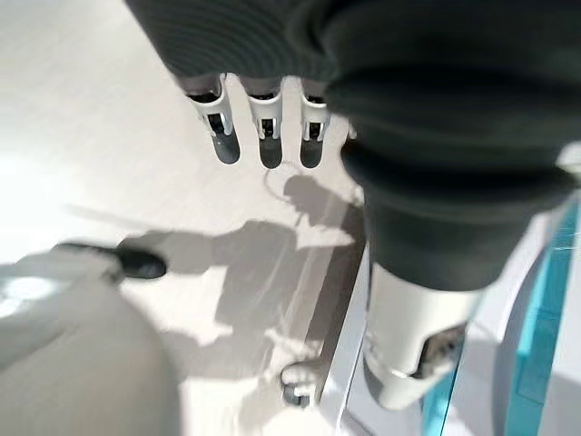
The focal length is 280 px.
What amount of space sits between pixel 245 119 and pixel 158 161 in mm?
244

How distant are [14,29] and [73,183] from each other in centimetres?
29.4

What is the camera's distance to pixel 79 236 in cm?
55.5

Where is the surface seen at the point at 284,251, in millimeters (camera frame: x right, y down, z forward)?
(-5, 31, 762)

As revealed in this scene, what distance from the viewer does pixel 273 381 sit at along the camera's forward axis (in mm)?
740

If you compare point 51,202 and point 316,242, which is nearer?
point 51,202

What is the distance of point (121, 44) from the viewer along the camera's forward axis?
0.599m

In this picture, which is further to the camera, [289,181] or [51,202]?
[289,181]

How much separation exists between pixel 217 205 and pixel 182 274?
0.183 meters

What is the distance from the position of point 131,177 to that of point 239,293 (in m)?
0.357

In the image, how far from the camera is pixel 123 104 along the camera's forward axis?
599 mm

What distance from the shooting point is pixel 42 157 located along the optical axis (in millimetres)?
532

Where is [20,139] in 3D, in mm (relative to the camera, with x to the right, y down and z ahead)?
(-486, -183, 517)

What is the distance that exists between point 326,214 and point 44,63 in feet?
2.287

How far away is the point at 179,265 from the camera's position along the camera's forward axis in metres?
0.641

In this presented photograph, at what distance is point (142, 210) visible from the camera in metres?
0.609

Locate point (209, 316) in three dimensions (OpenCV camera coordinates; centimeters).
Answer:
(-18.5, 18.4, 67.0)

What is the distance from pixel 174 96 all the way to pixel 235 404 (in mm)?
745

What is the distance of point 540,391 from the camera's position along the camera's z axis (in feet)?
1.131

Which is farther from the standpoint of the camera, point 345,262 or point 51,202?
point 345,262

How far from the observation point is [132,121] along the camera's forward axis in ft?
1.987
